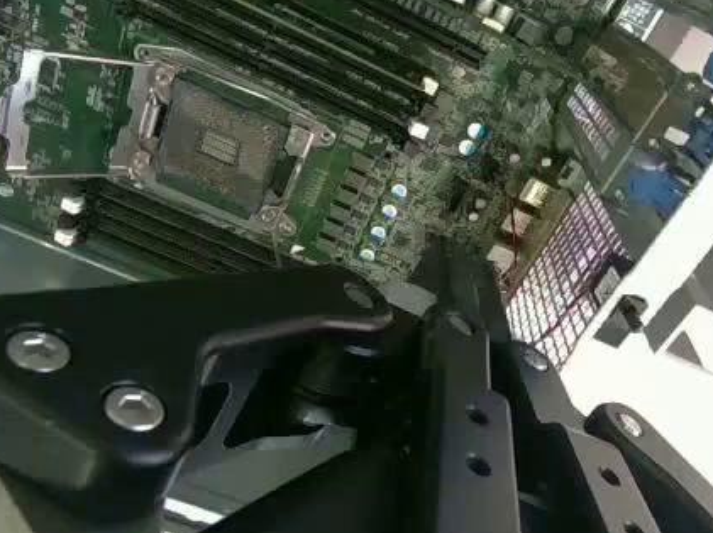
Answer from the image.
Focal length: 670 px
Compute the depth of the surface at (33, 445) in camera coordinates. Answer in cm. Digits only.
6.8

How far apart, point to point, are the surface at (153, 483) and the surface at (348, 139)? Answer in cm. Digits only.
29.2

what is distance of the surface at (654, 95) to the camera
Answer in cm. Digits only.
22.2

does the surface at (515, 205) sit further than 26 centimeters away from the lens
yes

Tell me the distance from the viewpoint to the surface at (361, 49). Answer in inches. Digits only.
12.8

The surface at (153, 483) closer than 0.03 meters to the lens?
no

